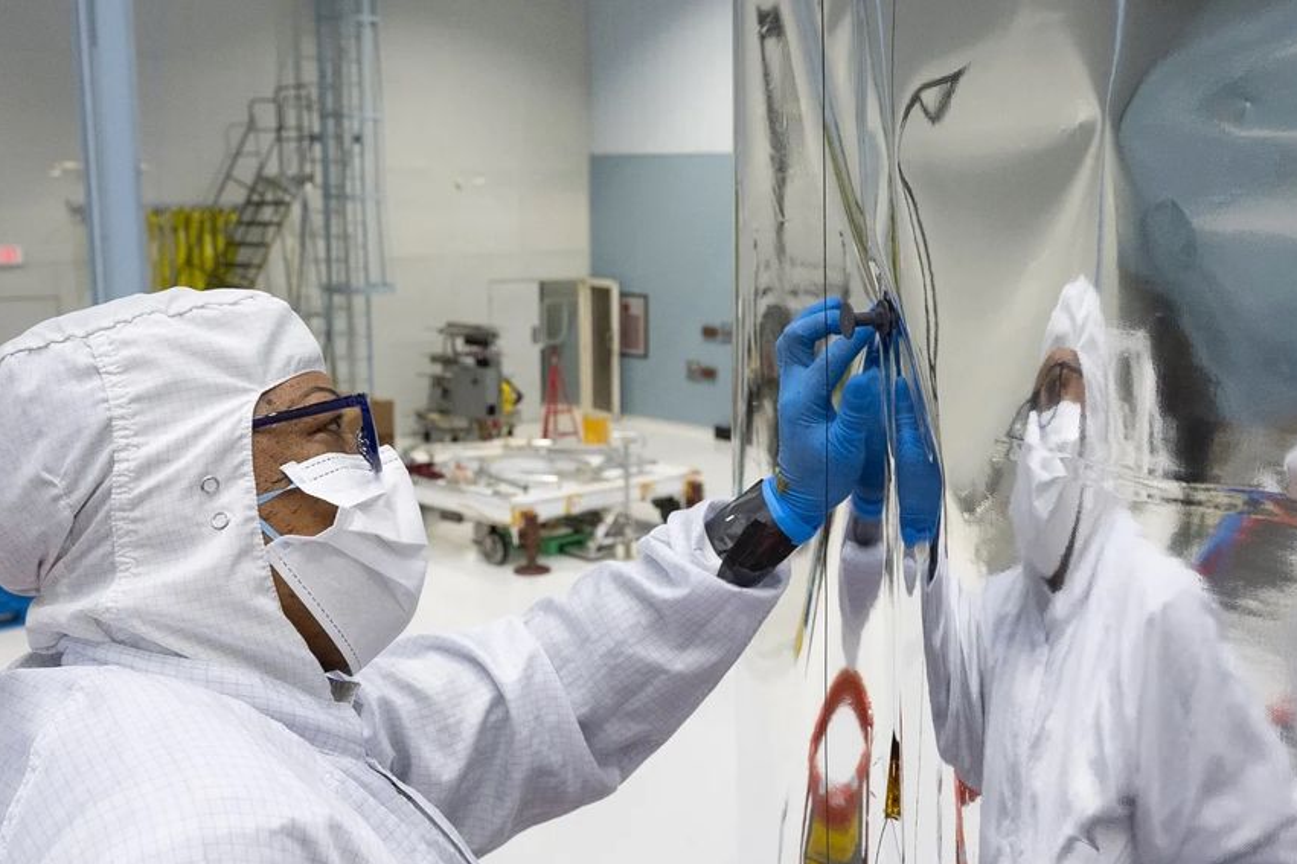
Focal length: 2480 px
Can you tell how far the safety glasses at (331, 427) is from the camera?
About 2.17 metres
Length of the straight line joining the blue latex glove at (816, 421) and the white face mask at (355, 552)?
About 0.46 metres
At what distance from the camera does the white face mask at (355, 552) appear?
About 2.16 metres
